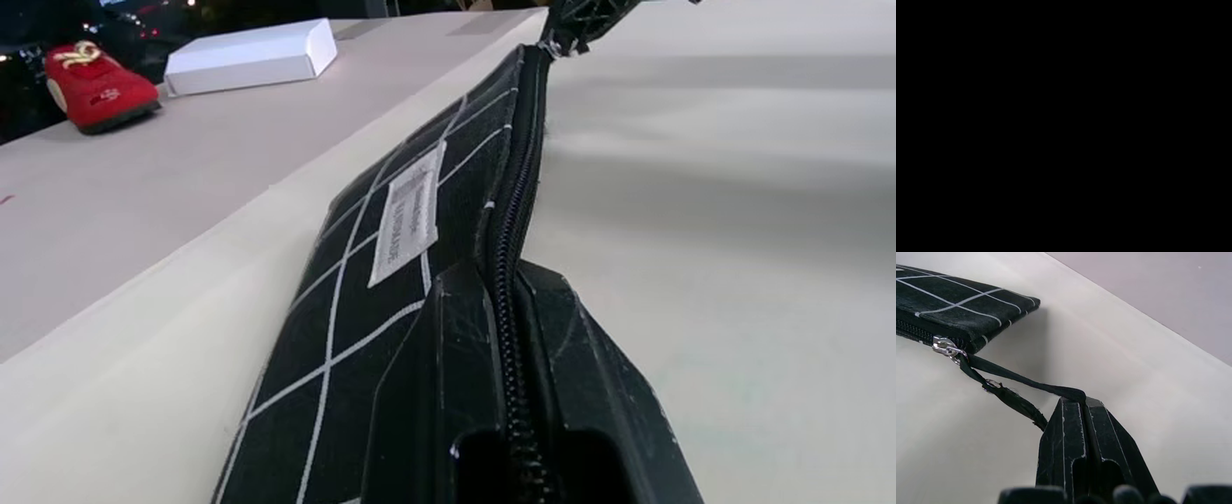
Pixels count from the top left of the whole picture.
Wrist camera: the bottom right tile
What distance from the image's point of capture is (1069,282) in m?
0.268

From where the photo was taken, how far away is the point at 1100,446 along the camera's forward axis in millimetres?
60

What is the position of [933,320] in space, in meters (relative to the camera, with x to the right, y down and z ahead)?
(-0.067, -0.029, 0.107)

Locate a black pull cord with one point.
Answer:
(1020, 378)

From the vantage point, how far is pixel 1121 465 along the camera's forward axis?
5.7cm

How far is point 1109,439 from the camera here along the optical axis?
0.063 metres

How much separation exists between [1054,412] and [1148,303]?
246 mm

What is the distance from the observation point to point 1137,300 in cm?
26.6

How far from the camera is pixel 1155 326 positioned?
0.251 metres

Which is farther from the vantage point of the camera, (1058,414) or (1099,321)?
(1099,321)

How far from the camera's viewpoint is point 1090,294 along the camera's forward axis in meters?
0.263

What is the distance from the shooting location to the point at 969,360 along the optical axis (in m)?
0.108

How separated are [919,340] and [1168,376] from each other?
218mm

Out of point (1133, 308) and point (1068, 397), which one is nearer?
point (1068, 397)

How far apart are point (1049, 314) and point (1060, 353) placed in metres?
0.053

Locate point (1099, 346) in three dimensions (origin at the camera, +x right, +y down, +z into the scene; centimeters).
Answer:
(4.1, -3.4, 22.8)

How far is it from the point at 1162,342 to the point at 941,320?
225 mm

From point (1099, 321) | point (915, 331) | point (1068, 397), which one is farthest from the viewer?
point (1099, 321)
